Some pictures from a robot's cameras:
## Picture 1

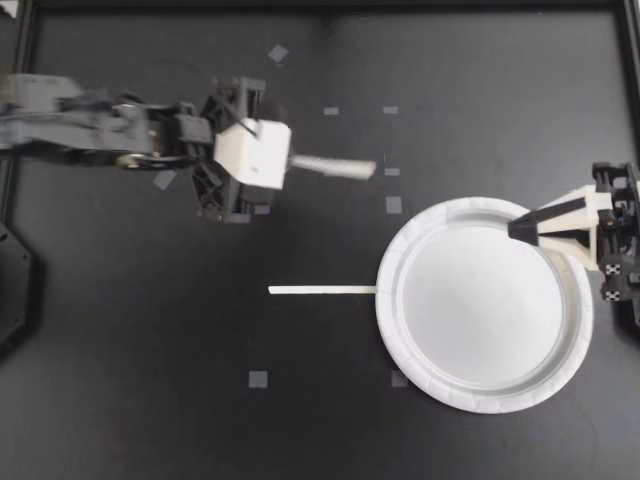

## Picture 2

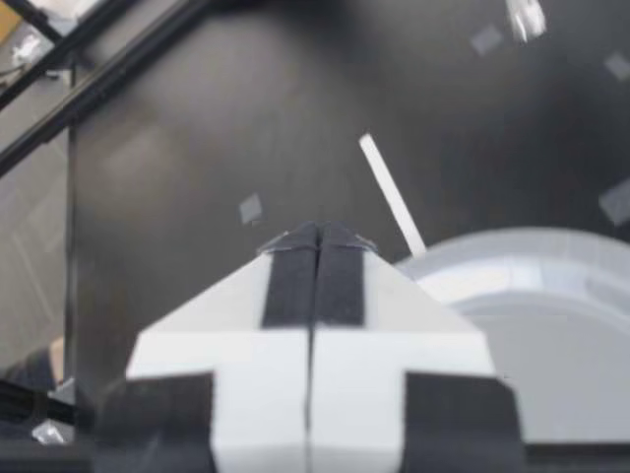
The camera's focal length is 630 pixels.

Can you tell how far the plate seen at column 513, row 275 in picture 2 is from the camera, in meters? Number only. 0.330
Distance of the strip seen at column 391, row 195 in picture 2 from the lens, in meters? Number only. 0.422
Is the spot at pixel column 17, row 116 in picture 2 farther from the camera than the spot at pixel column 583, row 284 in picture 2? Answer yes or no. Yes
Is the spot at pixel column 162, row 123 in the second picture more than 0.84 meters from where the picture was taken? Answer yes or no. No
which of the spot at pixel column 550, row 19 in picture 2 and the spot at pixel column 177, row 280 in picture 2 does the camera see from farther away spot at pixel column 177, row 280 in picture 2
